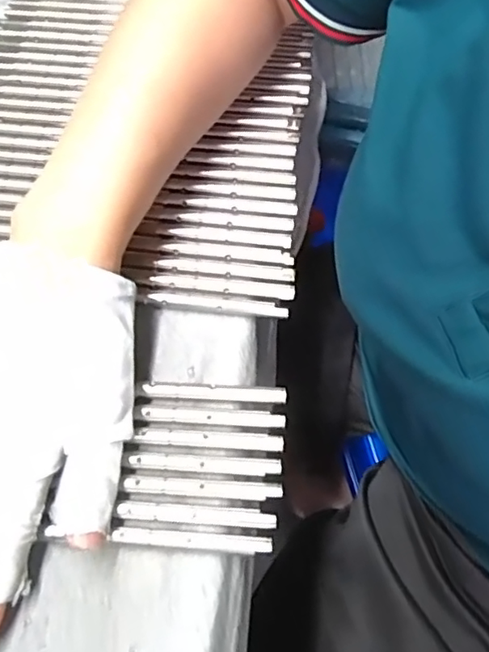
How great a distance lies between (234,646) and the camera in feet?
0.86

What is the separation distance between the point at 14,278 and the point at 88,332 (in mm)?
40

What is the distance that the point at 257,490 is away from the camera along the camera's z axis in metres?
0.26

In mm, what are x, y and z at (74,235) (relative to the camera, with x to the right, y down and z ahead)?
(-72, -40, 248)

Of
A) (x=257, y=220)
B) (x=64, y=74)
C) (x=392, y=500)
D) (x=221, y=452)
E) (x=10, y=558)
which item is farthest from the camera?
(x=392, y=500)

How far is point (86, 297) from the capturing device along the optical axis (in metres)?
0.26

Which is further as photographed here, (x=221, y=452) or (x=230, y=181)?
(x=230, y=181)

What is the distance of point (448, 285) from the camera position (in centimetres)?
22.2

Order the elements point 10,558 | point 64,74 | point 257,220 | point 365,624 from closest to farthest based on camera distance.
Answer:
point 10,558 → point 257,220 → point 64,74 → point 365,624

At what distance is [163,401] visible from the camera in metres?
0.28

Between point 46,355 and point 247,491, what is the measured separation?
0.347ft

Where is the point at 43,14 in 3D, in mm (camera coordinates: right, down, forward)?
(-137, -213, 378)

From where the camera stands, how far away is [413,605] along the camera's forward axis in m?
0.41

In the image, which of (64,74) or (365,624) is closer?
(64,74)

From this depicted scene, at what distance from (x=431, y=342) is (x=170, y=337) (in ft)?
0.43

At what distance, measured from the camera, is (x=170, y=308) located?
303 mm

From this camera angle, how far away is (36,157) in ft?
1.10

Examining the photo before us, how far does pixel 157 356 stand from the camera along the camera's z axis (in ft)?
0.97

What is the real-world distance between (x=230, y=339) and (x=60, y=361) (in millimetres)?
83

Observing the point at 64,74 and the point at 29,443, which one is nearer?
the point at 29,443

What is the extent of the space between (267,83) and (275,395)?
0.20 meters

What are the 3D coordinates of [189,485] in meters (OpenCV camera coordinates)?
(-0.024, 0.068, 0.267)

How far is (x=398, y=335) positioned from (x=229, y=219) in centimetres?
12.1
